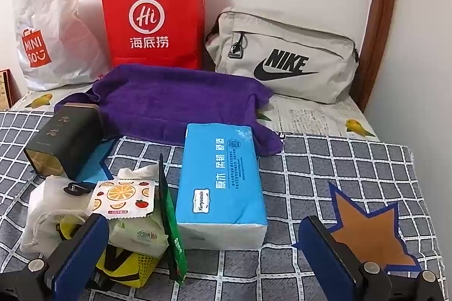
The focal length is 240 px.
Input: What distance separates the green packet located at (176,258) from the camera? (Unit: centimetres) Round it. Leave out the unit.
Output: 19
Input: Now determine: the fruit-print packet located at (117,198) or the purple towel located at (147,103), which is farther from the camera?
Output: purple towel
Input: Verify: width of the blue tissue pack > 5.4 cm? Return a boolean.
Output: true
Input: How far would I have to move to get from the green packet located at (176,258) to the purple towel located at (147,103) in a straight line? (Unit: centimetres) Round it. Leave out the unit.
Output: 34
